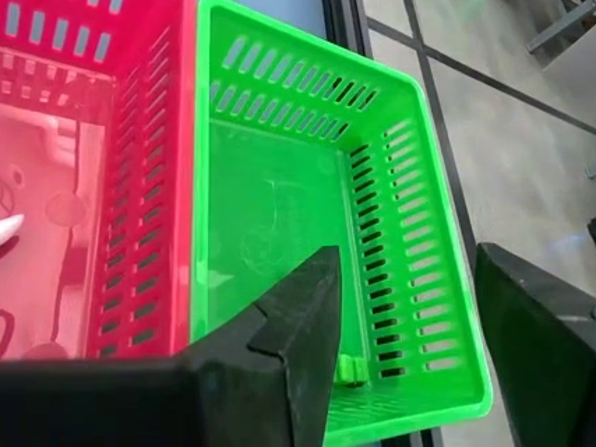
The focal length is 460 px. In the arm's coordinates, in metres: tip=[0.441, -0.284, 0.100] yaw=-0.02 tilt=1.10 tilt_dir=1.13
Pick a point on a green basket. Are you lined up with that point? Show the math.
Green basket: pixel (406, 224)
Going straight down, the gripper lands at: (230, 354)
Offset right in the picture ≈ 0.062 m
Offset up in the picture ≈ 0.063 m
Picture right, in the arm's axes = (cos(yaw), sin(yaw)) = (cos(-0.02), sin(-0.02)) = (1.000, -0.020)
Picture up, in the arm's axes = (-sin(yaw), cos(yaw)) = (0.020, 1.000)
Move = offset right × picture right + offset up × picture up = 0.062 × (1.000, -0.020) + 0.063 × (0.020, 1.000) = (0.063, 0.062) m
New position = tip + move = (0.441, -0.284) + (0.063, 0.062) = (0.504, -0.222) m
Length of the move = √(0.063² + 0.062²) = 0.088 m
Lined up (within 0.02 m)? 0.088 ≥ 0.02, so no
